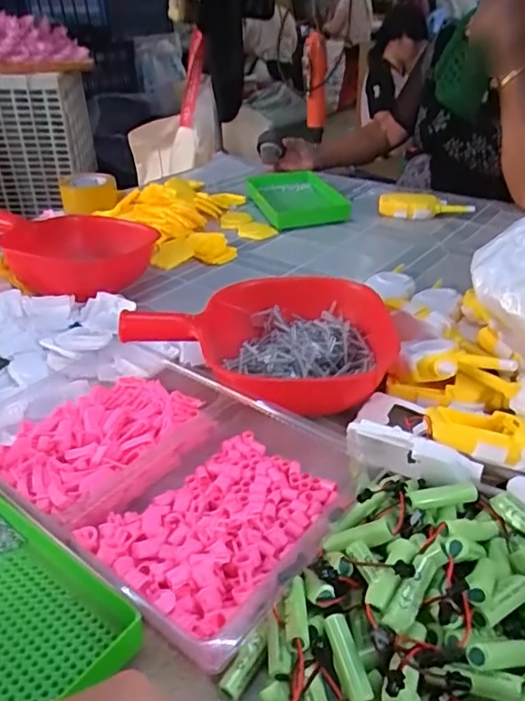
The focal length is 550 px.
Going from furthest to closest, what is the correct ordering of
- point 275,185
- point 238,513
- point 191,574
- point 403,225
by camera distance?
point 275,185
point 403,225
point 238,513
point 191,574

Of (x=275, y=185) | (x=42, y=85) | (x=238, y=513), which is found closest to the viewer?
(x=238, y=513)

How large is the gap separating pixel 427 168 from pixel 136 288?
75.3 centimetres

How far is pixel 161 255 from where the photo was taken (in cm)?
93.2

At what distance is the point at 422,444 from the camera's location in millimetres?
440

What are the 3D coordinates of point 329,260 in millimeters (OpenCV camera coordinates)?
(110, -149, 917)

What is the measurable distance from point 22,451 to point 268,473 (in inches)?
8.60

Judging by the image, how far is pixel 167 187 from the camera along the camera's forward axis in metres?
1.109

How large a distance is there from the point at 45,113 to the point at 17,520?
2545 mm

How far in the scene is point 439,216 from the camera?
3.364ft

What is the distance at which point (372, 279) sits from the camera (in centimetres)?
76.7

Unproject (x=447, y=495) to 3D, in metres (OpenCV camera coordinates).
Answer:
(0.138, 0.108, 0.411)

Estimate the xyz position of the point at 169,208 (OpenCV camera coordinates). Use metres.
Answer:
(-0.176, -0.268, 1.048)

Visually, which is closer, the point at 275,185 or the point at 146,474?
the point at 146,474

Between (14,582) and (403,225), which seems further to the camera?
(403,225)

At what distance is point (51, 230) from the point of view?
2.854ft

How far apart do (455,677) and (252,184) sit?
1.065 m

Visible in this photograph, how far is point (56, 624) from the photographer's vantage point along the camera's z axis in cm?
37.8

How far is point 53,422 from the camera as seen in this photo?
1.707 ft

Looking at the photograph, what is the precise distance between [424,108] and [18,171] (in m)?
2.066

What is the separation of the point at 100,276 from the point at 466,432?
21.08 inches

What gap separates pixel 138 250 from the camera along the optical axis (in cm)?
77.5

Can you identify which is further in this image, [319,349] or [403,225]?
[403,225]
